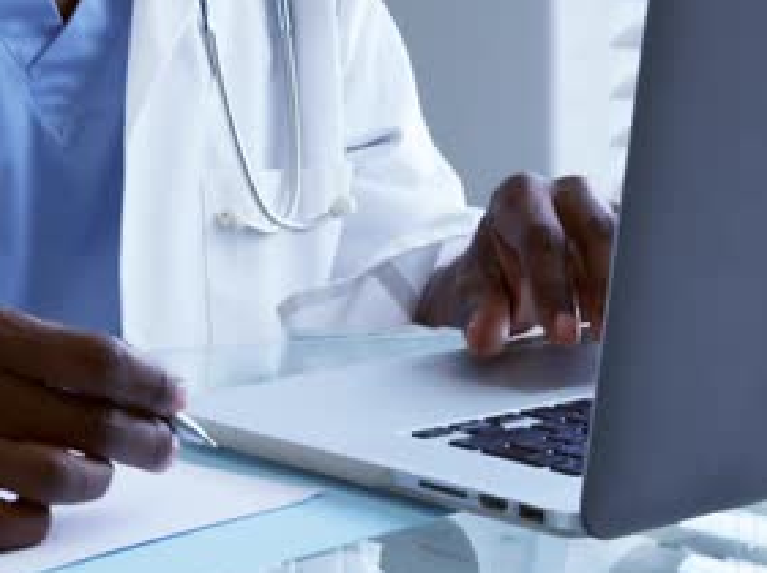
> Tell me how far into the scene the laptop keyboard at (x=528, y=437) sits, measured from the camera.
Approx. 4.1 ft
